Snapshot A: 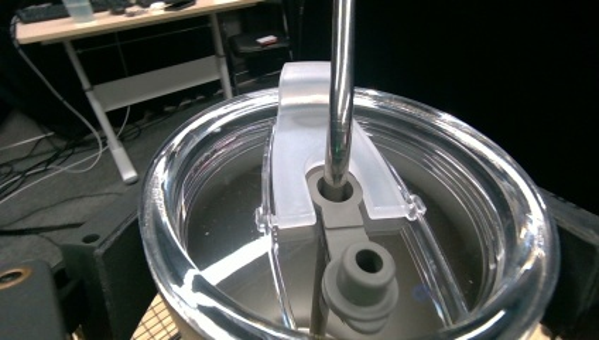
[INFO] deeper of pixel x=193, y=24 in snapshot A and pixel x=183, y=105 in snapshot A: pixel x=183, y=105 in snapshot A
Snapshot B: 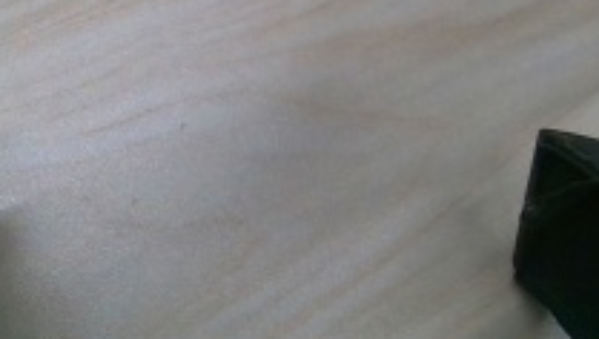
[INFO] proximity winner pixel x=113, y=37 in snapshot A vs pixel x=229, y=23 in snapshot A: pixel x=113, y=37 in snapshot A
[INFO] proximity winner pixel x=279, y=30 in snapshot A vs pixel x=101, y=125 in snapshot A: pixel x=101, y=125 in snapshot A
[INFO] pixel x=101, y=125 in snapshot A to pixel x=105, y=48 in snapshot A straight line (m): 0.4
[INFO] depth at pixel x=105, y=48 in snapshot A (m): 1.6
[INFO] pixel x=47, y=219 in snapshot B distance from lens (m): 0.1
